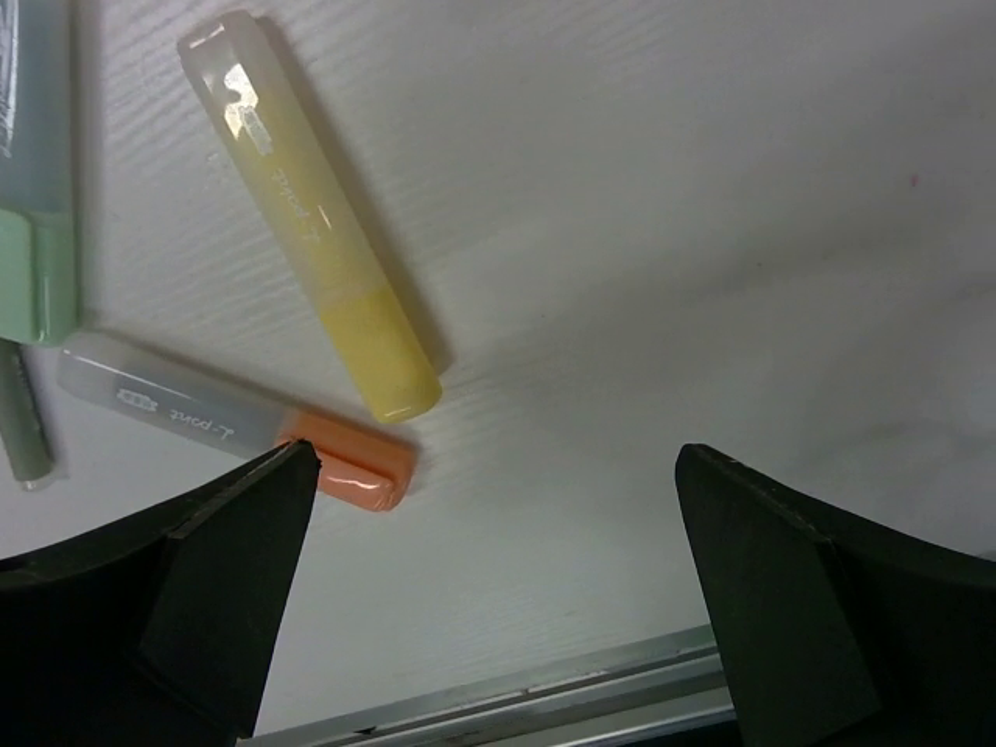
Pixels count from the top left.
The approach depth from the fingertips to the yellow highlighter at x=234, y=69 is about 0.081 m.
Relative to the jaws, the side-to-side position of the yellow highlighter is 0.068 m left.
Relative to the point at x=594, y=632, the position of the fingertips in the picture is higher.
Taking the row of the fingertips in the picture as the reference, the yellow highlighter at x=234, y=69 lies above it.
